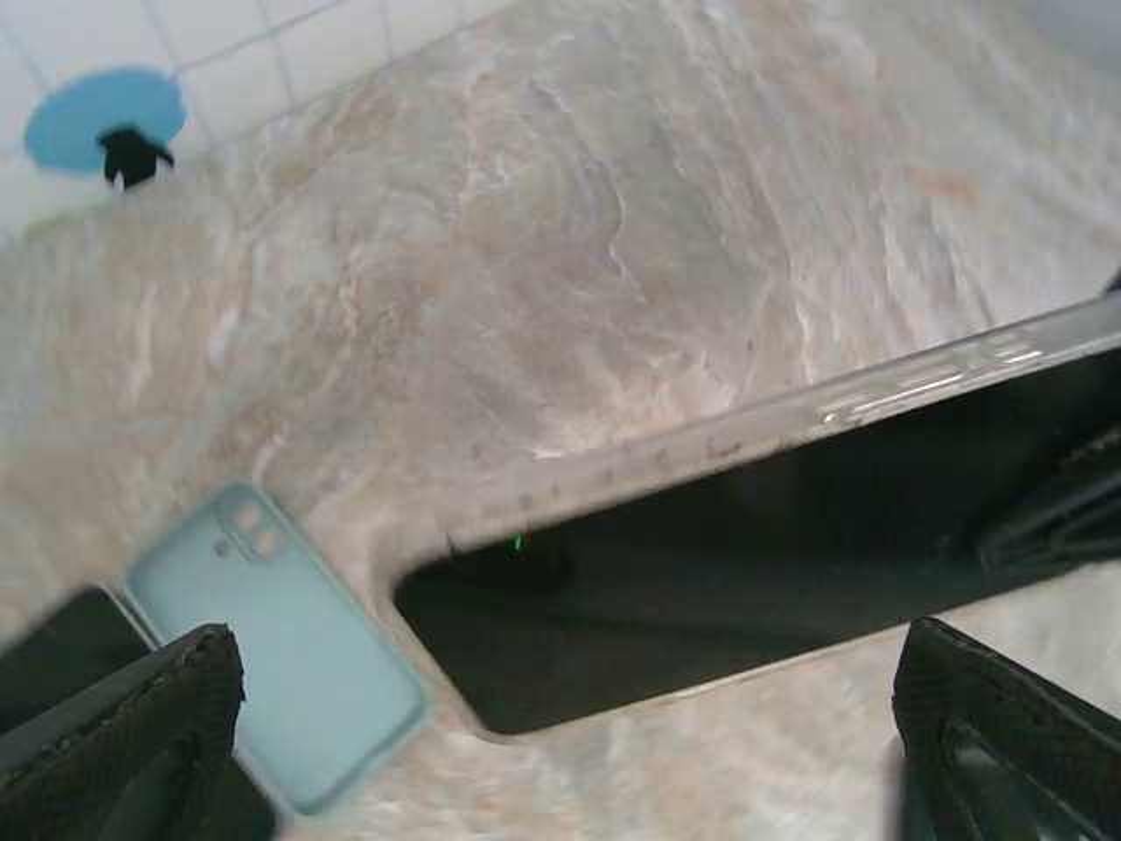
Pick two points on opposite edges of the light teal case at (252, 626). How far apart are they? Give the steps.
Physical span ≈ 14.7 cm
Edge pixels: (173, 530), (371, 769)
Span in pixels = sqrt((371 - 173)^2 + (769 - 530)^2) = 310 px
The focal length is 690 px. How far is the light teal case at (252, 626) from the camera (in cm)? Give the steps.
Distance from the camera = focal length * physical span / span in pixels = 690 * 14.7 / 310 = 32.7 cm
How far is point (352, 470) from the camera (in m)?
0.350
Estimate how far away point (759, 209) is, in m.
0.429
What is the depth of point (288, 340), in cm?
37.8
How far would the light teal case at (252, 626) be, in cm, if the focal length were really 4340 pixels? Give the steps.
Distance from the camera = focal length * physical span / span in pixels = 4340 * 14.7 / 310 = 205.8 cm
